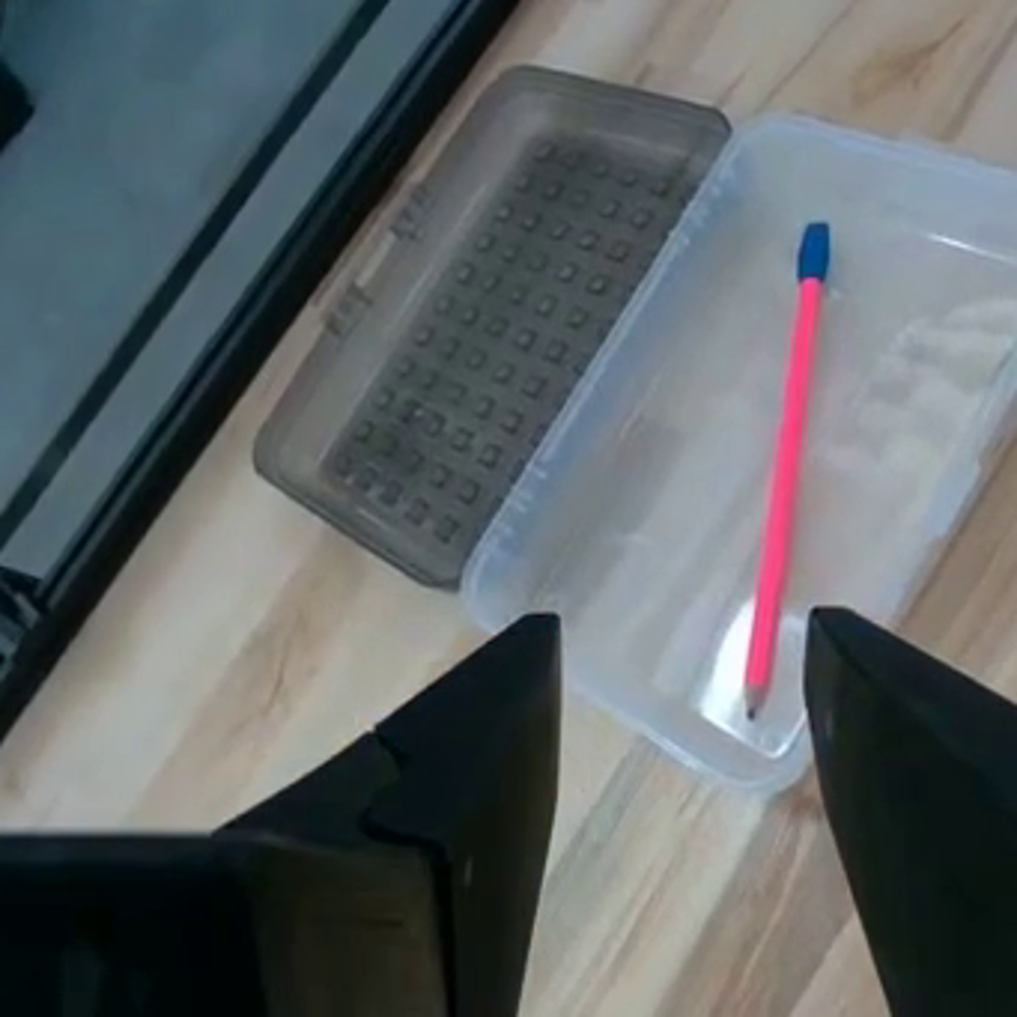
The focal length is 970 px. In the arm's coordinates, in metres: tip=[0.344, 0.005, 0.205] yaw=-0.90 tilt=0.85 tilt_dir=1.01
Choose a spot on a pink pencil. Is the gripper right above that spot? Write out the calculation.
Pink pencil: at (782, 454)
Going straight down, the gripper lands at: (887, 833)
Gap right in the image: about -0.019 m
Gap up in the image: about 0.125 m
Image right, in the arm's axes = (cos(yaw), sin(yaw)) = (cos(-0.90), sin(-0.90)) = (0.622, -0.783)
Image up, in the arm's axes = (-sin(yaw), cos(yaw)) = (0.783, 0.622)
Move = gap right * image right + gap up * image up = -0.019 * (0.622, -0.783) + 0.125 * (0.783, 0.622) = (0.086, 0.093) m
New position = tip + move = (0.344, 0.005) + (0.086, 0.093) = (0.430, 0.098) m
Distance to move = sqrt(0.086^2 + 0.093^2) = 0.127 m
Lined up (within 0.02 m)? 0.127 >= 0.02, so no
